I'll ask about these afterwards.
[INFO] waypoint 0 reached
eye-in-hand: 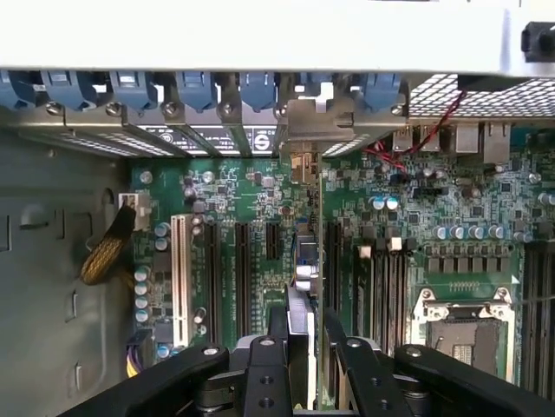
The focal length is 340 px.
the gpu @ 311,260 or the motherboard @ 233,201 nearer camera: gpu
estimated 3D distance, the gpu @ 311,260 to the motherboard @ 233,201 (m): 0.101
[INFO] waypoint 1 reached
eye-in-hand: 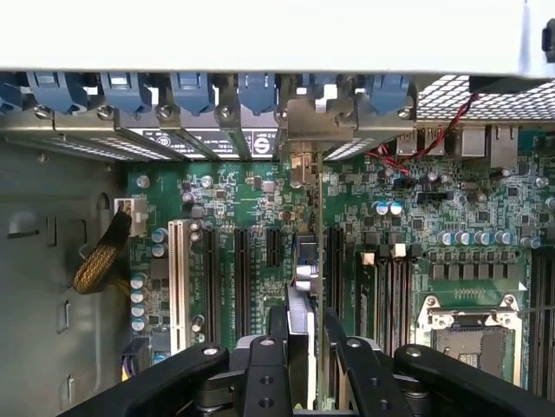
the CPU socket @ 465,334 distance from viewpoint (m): 0.232
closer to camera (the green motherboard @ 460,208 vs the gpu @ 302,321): gpu
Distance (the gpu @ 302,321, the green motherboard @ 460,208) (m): 0.159
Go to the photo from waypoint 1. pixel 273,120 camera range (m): 0.117
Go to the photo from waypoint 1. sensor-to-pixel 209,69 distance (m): 0.074
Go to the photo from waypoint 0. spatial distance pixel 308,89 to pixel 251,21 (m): 0.046
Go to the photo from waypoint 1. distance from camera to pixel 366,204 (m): 0.229
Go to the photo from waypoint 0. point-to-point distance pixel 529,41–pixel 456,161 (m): 0.165
